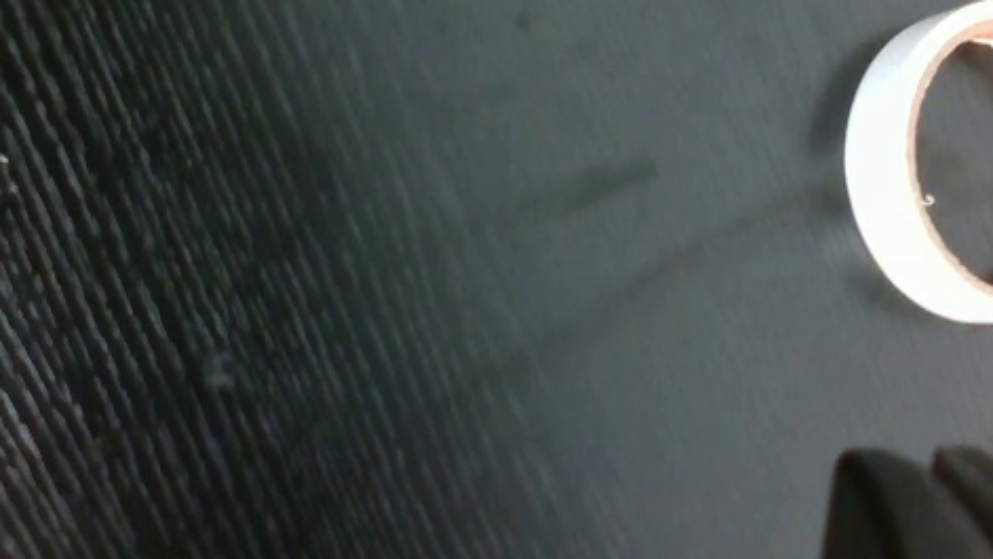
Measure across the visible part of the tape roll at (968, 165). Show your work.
Physical span ≈ 9.5 cm
Edges: (968, 7), (968, 321)
Apparent span = 321 − 7 = 314 px
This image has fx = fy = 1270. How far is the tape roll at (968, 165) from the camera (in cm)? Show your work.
Depth = focal length × physical span / apparent span = 1270 × 9.5 / 314 = 38.4 cm
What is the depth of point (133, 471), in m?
0.299
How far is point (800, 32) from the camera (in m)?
0.385
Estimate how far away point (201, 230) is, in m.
0.309
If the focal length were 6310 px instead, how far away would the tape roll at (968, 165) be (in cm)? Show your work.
Depth = focal length × physical span / apparent span = 6310 × 9.5 / 314 = 190.9 cm
